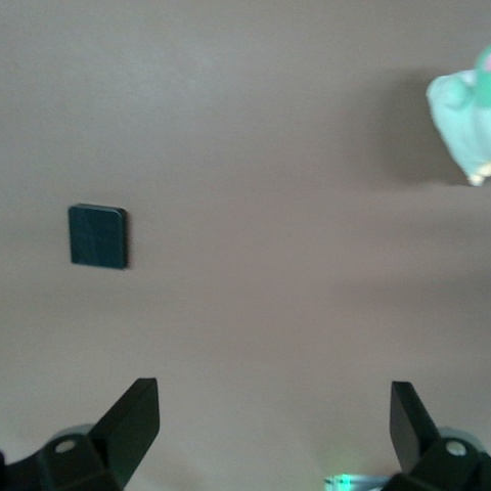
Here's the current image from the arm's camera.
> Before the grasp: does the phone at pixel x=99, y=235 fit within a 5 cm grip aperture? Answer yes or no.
No
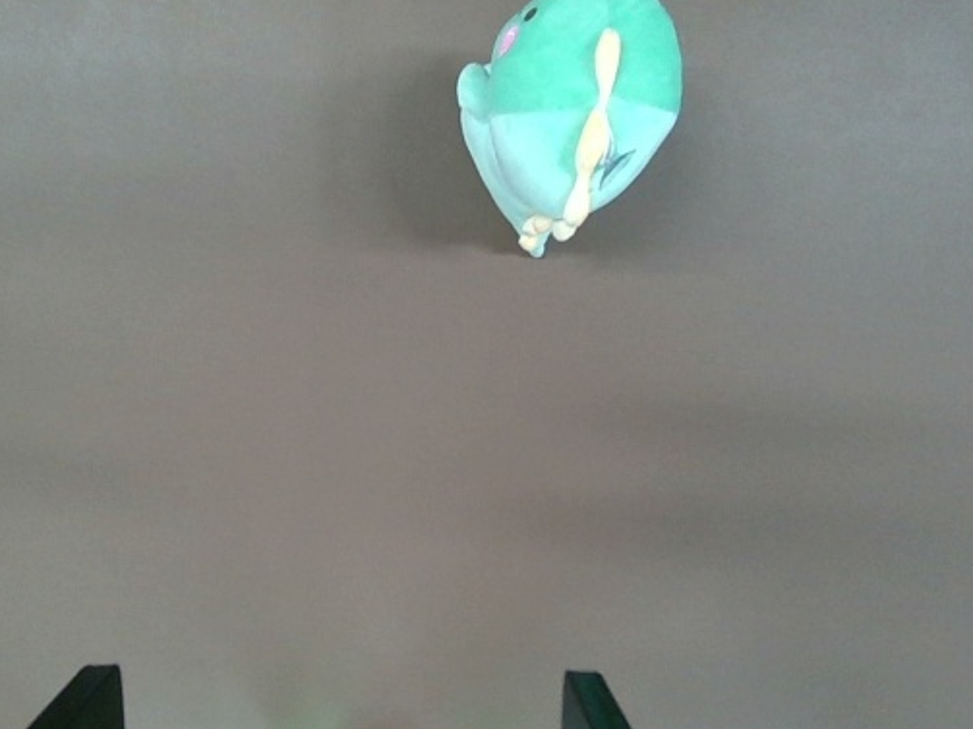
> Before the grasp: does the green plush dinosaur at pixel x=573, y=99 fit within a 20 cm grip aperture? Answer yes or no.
Yes
